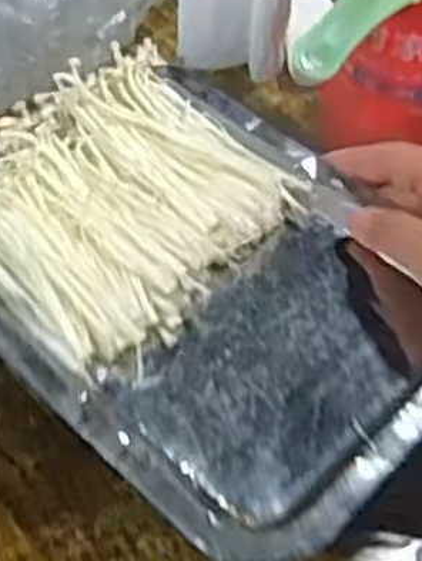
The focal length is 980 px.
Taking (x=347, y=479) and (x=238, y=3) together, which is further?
(x=238, y=3)

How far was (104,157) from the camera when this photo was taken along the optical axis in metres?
0.510

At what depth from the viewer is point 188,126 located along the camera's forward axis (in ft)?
1.713

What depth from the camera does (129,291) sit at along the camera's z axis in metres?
0.468

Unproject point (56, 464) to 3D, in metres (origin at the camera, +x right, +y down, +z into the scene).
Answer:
(-0.076, 0.090, 0.489)

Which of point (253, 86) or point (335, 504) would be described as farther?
point (253, 86)

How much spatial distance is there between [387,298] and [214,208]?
0.096m

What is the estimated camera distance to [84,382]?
448 millimetres

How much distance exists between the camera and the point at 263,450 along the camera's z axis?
0.437 metres

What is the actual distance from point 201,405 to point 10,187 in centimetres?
14.6

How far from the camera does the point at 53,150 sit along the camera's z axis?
1.657 feet

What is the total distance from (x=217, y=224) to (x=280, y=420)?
10.3 cm

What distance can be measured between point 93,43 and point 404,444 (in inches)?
13.25

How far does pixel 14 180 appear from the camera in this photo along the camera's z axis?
49.1 centimetres

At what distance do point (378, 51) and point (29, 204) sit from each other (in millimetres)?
214

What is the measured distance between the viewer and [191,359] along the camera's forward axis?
46.5cm

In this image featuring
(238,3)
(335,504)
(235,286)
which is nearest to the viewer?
(335,504)

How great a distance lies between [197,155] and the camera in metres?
0.512

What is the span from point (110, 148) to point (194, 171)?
0.047m

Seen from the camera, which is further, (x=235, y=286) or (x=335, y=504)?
(x=235, y=286)

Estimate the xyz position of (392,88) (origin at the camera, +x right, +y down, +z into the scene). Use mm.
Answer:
(103, -109, 559)

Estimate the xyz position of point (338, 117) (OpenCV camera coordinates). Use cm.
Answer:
(7.7, -9.8, 59.1)

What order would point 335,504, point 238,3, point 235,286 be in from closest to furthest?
point 335,504
point 235,286
point 238,3
